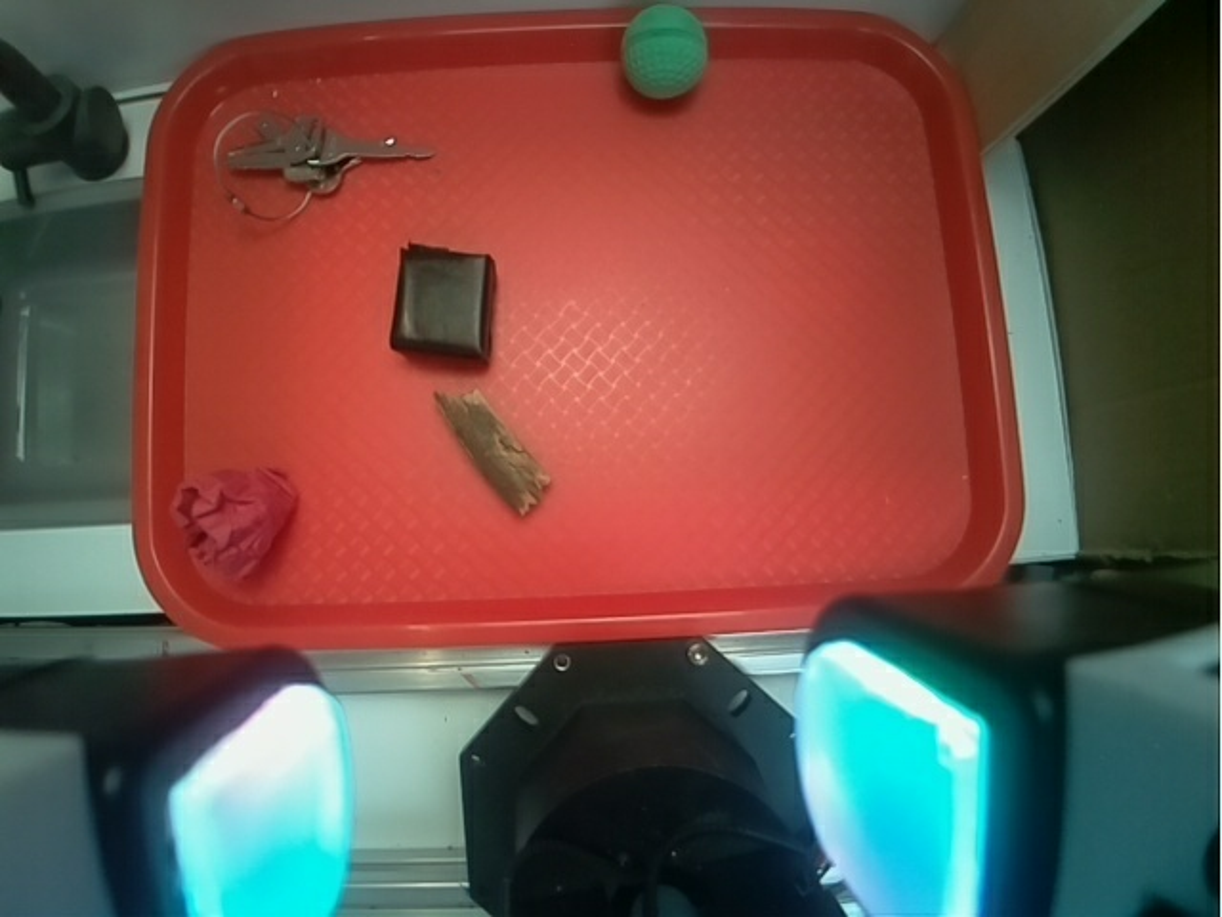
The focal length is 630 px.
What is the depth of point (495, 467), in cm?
28.4
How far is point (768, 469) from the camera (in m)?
0.29
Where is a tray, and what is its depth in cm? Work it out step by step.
Pixel: (766, 344)
Endpoints: (138, 345), (1000, 308)
Apparent span = sqrt((1000 - 138)^2 + (345 - 308)^2) = 863 px
Real span: about 40.8 cm
Depth = focal length * real span / apparent span = 630 * 40.8 / 863 = 29.8 cm
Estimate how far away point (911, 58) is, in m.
0.30
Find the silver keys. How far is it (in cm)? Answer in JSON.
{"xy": [308, 149], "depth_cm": 29.5}
